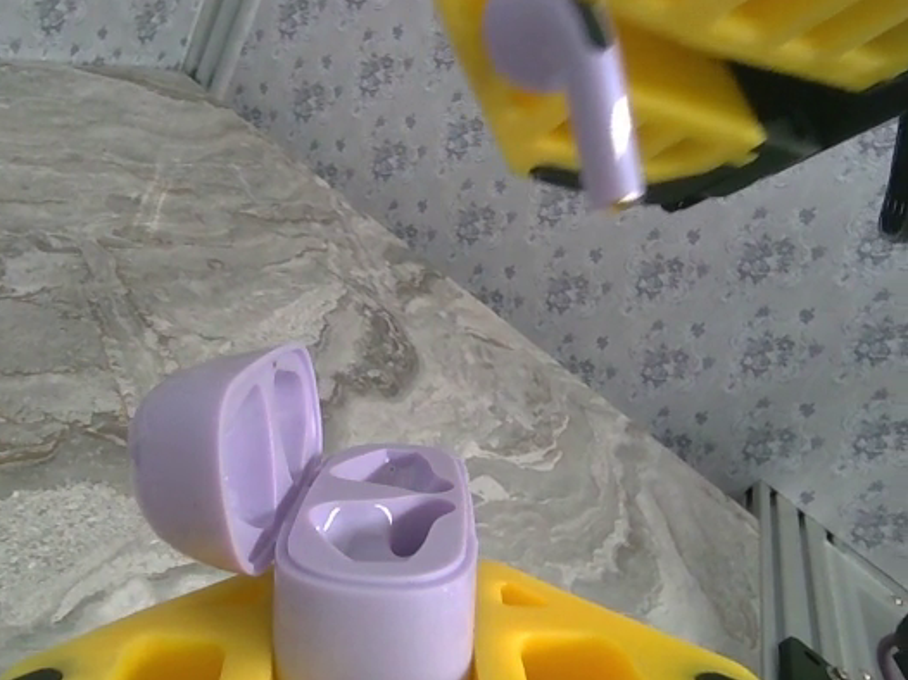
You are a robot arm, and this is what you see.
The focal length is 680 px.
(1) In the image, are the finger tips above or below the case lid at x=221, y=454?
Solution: below
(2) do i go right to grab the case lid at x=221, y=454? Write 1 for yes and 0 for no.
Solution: 0
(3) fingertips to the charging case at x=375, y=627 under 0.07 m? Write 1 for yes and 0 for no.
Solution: 1
